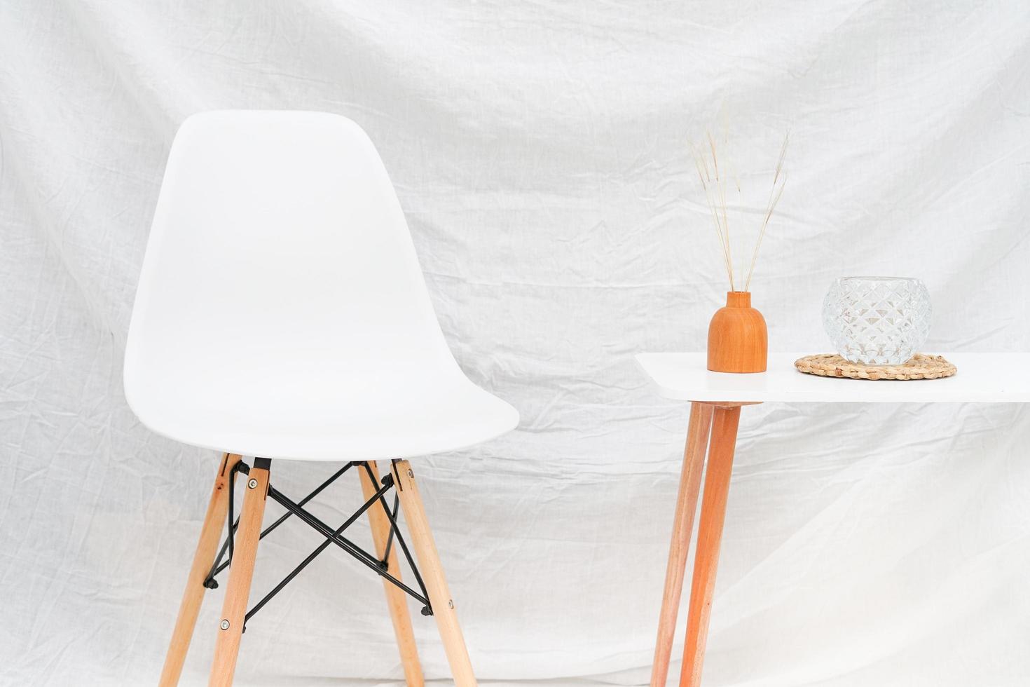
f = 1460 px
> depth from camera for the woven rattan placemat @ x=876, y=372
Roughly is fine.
About 165 centimetres
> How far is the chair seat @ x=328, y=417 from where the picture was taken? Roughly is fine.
About 172 centimetres
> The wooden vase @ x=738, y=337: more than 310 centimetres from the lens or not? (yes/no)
No
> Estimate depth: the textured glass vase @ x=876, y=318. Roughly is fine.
About 171 centimetres
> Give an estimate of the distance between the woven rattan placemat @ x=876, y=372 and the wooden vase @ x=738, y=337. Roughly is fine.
About 16 centimetres
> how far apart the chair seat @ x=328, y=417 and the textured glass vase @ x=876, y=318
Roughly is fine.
About 65 centimetres
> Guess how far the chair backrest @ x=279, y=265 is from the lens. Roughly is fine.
About 192 centimetres
